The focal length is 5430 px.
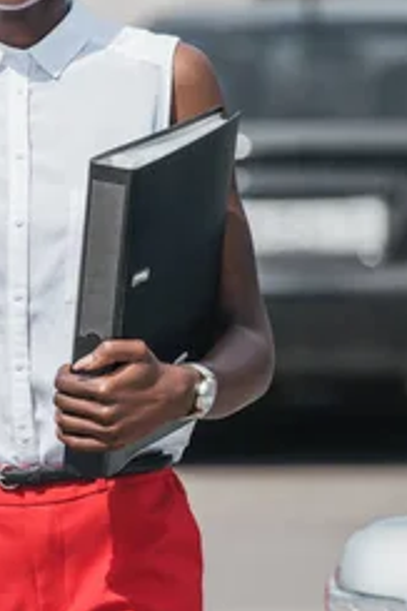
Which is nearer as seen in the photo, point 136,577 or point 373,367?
point 136,577

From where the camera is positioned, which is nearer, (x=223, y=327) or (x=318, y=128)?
(x=223, y=327)

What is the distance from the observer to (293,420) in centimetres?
2044

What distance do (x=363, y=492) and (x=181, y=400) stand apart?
1174 centimetres

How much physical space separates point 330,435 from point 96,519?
1417cm

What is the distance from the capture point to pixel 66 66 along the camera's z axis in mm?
5812

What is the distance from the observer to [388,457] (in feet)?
61.3

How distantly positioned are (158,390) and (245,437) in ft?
46.4

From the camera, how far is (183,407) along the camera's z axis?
555cm

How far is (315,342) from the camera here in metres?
17.2

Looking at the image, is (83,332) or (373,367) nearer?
(83,332)

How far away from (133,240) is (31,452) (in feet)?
1.27

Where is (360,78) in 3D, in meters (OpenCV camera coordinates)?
(0.54, -0.77, 18.51)

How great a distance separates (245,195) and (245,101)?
951mm

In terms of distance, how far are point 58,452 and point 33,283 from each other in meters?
0.19

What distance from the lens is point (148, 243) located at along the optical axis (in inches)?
214

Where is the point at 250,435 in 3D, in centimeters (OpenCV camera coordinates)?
(17, 47, 1969)

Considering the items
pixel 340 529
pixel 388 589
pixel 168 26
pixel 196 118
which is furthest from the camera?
pixel 168 26

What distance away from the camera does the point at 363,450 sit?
19.0 metres

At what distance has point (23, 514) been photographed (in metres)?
5.62

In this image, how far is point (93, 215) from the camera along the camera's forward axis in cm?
537

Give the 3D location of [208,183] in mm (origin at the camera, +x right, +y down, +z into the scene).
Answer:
(5, -128, 5671)

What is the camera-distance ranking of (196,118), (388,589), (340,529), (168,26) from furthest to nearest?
1. (168,26)
2. (340,529)
3. (196,118)
4. (388,589)
